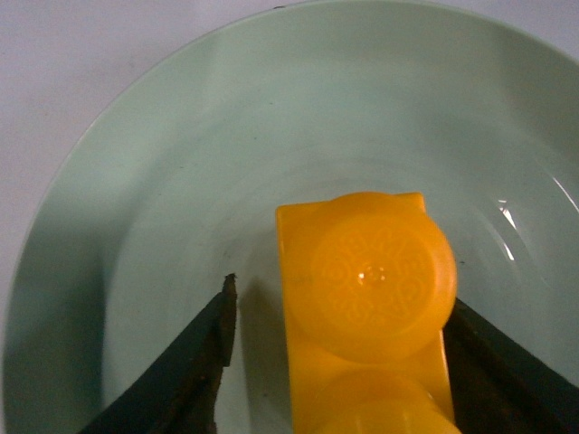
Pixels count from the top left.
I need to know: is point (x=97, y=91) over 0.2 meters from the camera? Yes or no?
no
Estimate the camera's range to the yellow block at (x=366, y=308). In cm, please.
6.3 centimeters
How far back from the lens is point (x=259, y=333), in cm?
10.0 centimeters
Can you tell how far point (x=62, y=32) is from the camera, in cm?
12.5 centimeters
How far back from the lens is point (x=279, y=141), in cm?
11.3 centimeters
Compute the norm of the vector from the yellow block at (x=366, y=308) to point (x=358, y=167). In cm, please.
5.9 centimeters
